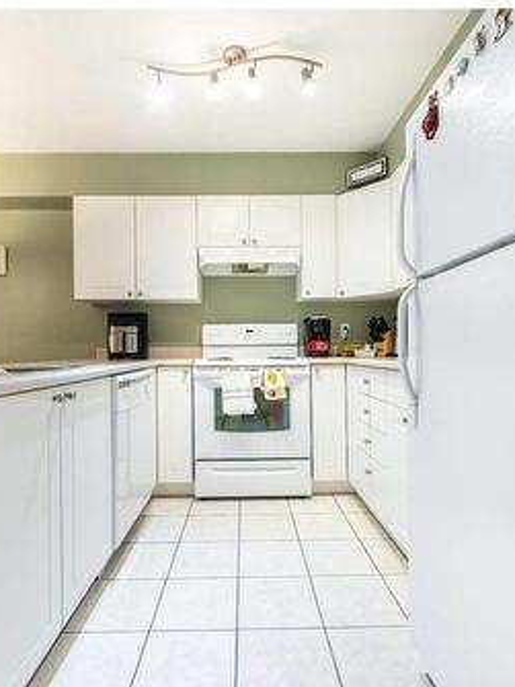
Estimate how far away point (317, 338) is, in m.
3.406
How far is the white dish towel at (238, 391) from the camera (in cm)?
288.7
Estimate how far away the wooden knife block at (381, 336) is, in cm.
330.4
